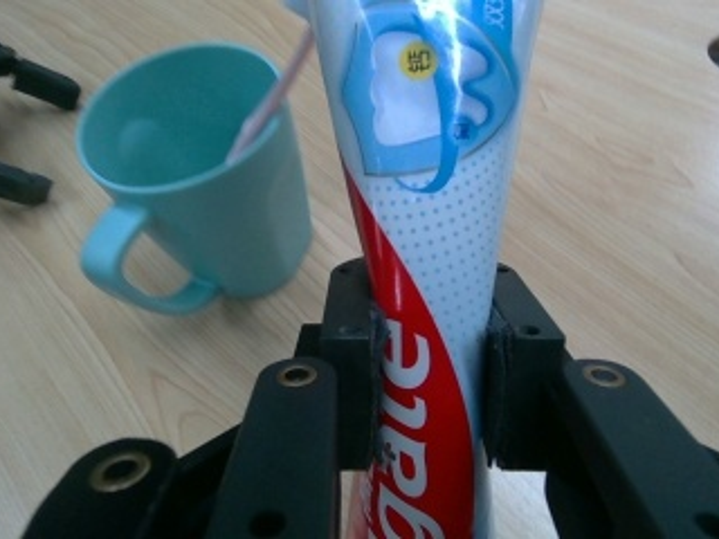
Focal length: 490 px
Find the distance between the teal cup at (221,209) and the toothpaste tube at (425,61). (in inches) 5.6in
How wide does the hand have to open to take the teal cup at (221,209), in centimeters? 7.7cm
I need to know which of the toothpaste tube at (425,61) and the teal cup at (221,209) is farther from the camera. the teal cup
